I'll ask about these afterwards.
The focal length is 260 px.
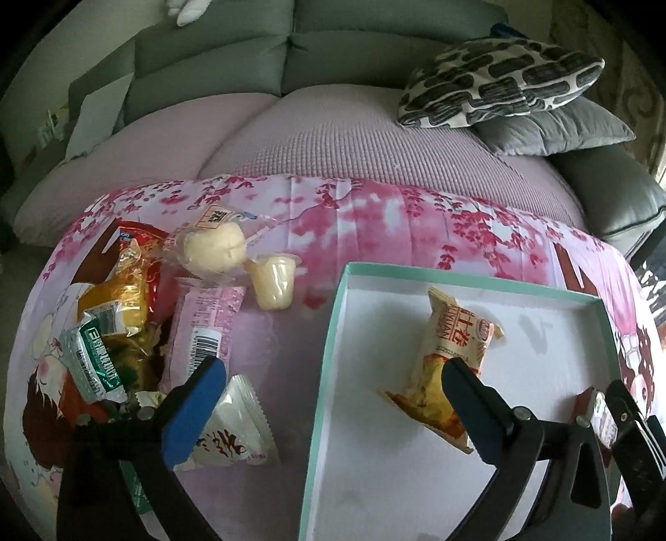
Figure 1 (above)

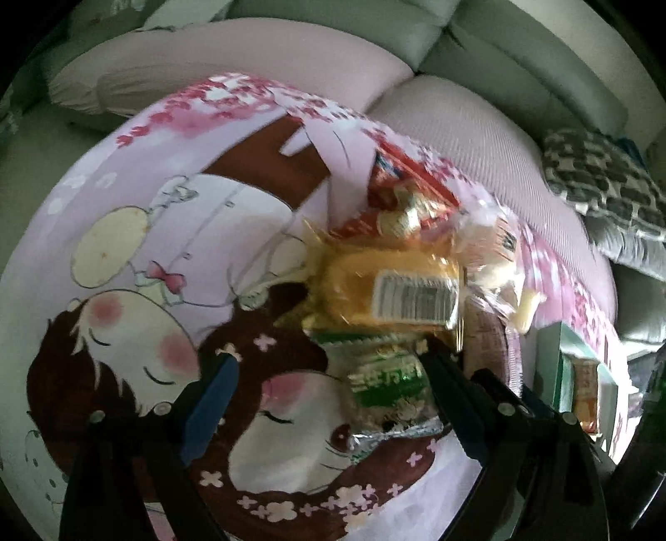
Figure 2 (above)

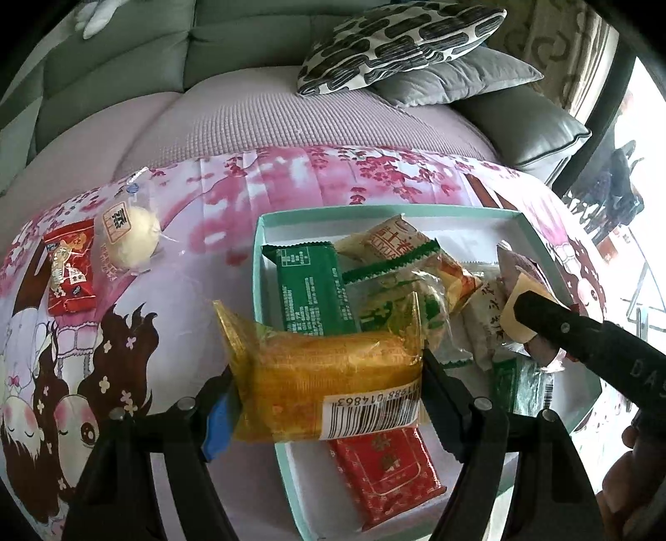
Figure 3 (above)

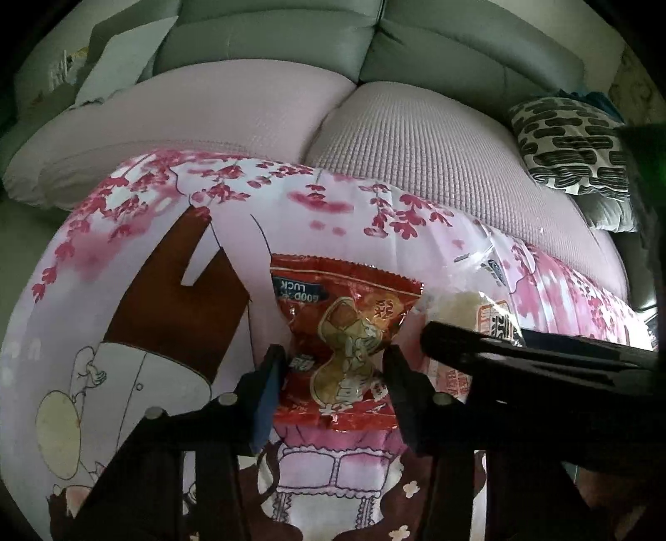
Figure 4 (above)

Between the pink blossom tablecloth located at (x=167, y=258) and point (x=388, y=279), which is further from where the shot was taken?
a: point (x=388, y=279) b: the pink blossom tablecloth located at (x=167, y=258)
b
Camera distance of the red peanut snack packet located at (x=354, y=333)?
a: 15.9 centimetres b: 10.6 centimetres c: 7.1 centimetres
b
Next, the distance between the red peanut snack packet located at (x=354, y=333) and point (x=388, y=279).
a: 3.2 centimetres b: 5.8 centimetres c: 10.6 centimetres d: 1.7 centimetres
a
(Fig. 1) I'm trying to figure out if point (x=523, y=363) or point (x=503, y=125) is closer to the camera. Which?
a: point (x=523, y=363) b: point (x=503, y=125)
a
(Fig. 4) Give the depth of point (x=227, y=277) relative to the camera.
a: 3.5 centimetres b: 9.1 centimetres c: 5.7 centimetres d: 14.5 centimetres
d
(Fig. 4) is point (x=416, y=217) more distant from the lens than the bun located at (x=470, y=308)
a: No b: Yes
b
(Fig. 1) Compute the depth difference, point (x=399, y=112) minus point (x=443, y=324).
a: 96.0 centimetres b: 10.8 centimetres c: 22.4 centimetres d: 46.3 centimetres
c
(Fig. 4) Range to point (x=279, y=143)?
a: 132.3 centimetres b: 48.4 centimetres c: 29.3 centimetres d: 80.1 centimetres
c
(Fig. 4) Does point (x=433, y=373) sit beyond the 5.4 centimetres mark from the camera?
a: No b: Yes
b
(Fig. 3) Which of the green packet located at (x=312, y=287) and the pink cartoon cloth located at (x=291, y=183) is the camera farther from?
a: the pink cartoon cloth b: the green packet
a
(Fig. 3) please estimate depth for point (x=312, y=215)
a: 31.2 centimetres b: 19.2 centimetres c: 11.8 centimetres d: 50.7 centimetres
b
